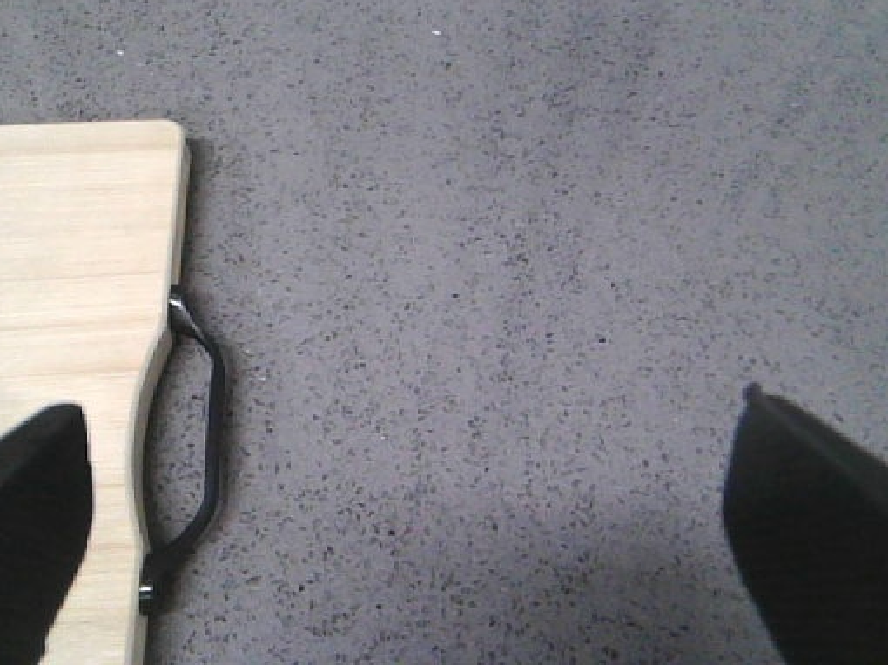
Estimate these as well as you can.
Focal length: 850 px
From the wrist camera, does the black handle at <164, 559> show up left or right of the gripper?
Should be left.
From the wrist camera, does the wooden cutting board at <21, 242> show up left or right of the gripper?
Should be left.
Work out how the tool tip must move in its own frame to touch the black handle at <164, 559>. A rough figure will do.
It's 0.08 meters left, 0.12 meters down and 0.12 meters forward.
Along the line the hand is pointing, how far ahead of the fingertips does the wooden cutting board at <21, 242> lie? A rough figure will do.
0.21 meters forward.
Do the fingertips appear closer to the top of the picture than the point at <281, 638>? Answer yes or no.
Yes.
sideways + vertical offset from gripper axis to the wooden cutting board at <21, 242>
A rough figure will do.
Move 0.15 meters left and 0.05 meters down.
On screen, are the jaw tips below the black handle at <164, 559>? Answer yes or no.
No.
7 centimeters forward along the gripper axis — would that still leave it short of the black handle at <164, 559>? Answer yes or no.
yes
